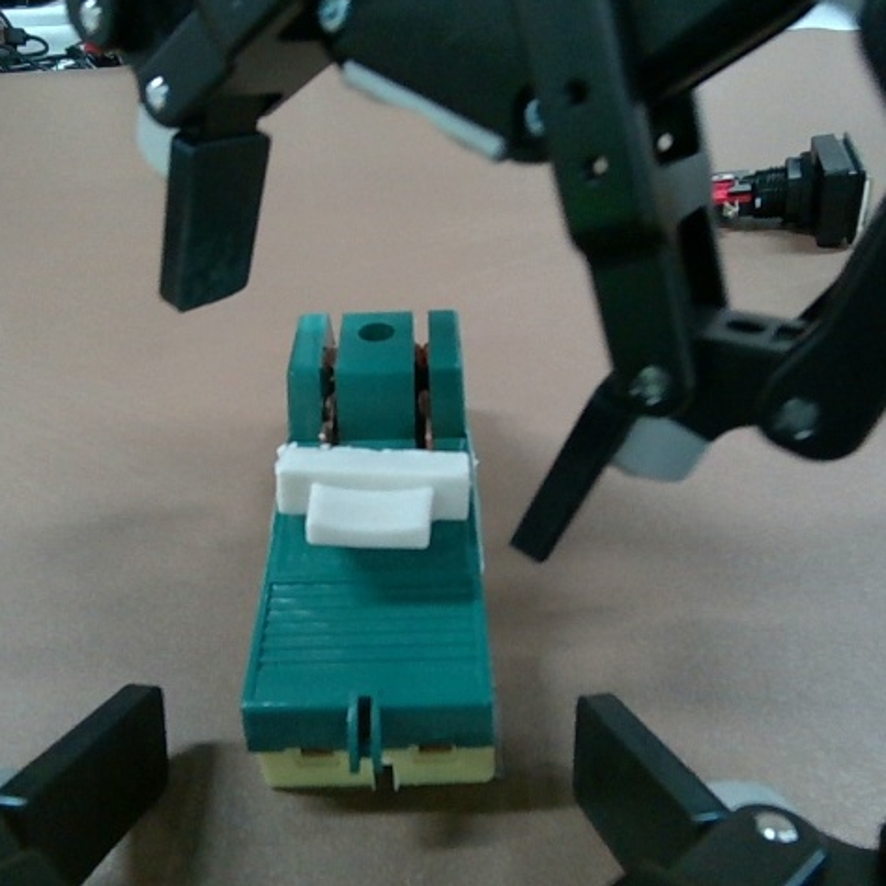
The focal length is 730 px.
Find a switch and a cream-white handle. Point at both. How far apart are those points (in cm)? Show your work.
Switch: at (372, 625), depth ≈ 13.3 cm
Cream-white handle: at (372, 498), depth ≈ 13.7 cm
Offset in the image plane ≈ 2.3 cm
Depth offset = 13.7 − 13.3 = 0.4 cm
Total distance = √(offset in the image plane² + depth offset²) = √(2.3² + 0.4²) = 2.3 cm
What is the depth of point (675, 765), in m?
0.116
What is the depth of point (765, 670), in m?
0.157
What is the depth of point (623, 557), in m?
0.183
